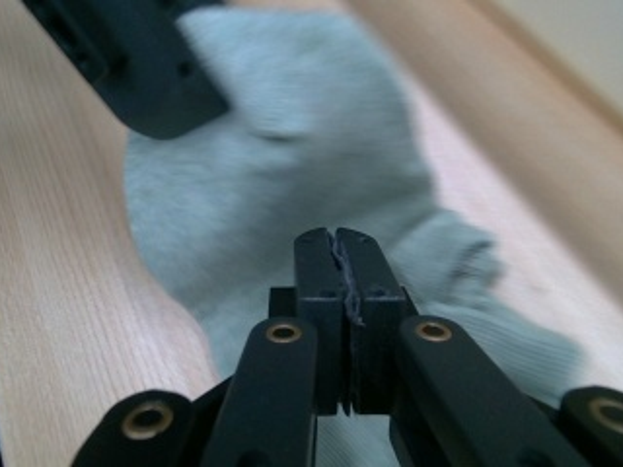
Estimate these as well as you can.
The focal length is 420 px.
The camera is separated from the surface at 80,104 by 16.3 cm.
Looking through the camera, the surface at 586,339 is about 11.8 cm away.
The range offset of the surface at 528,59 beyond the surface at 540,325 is 4.1 cm.
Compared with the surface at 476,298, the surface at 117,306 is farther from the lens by 2.4 cm.
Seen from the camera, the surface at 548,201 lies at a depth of 13.5 cm.
